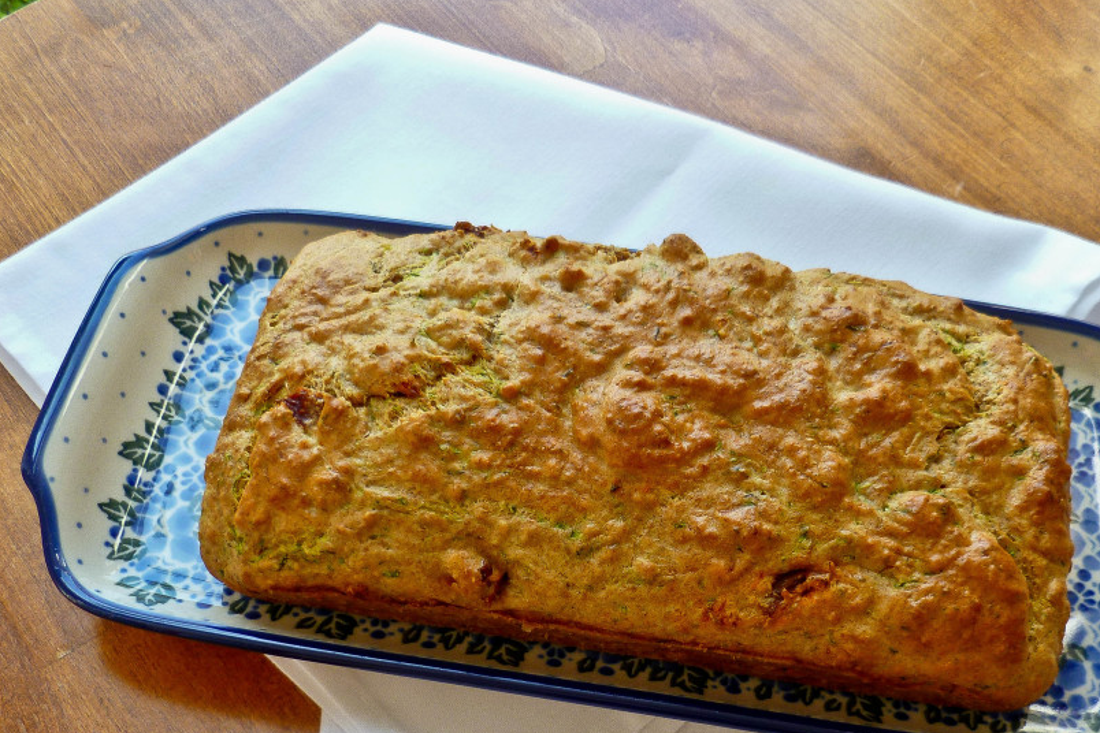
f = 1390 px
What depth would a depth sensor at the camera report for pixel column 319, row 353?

Approx. 14.4 in.

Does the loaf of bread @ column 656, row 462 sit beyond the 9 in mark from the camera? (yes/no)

Yes.

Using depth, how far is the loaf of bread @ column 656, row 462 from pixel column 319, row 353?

Approx. 3.8 in.

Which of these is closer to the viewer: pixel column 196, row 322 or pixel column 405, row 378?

Pixel column 405, row 378.

